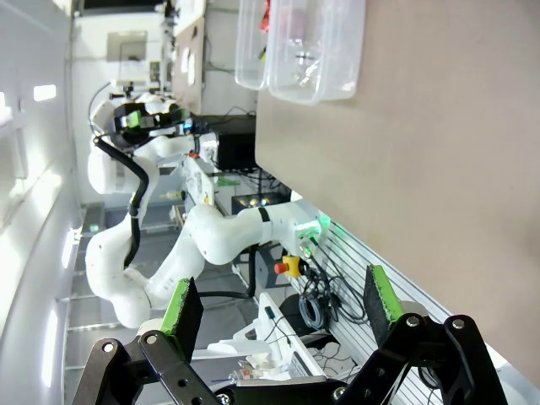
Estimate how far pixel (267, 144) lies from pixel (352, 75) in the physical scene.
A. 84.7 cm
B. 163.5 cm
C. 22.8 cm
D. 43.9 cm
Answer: D
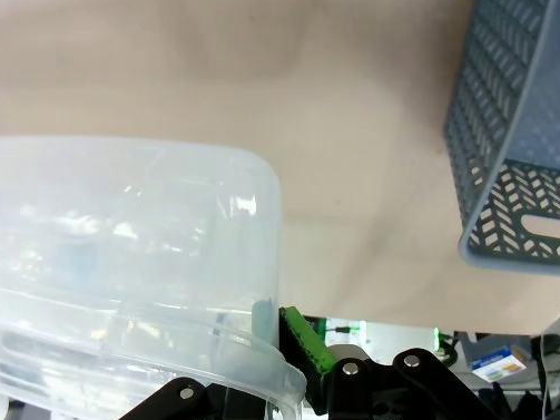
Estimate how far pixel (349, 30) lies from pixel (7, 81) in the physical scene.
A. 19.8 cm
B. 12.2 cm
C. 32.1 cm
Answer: C
